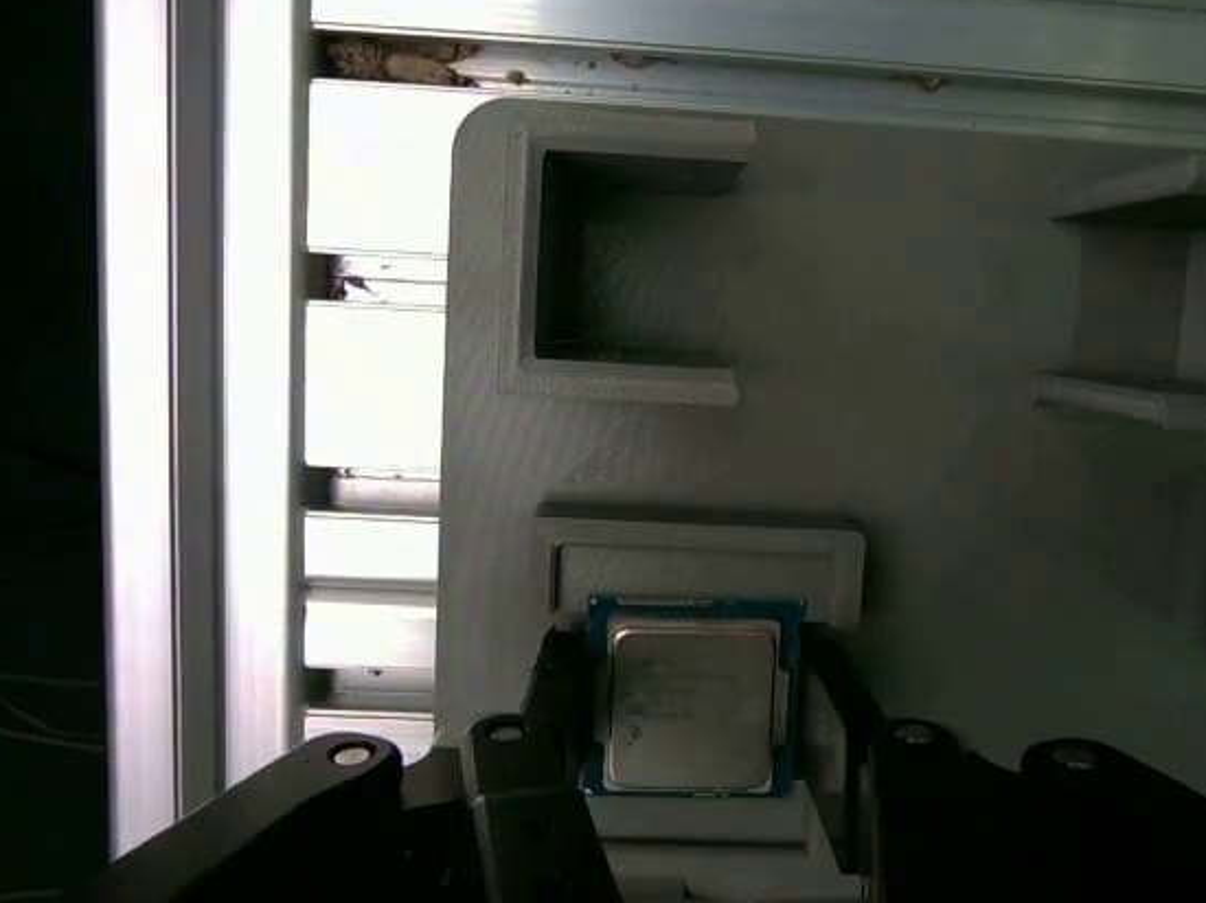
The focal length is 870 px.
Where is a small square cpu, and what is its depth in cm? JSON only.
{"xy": [696, 689], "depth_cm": 15.0}
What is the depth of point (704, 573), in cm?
15.3
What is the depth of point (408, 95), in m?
0.157
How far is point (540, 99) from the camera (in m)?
0.152
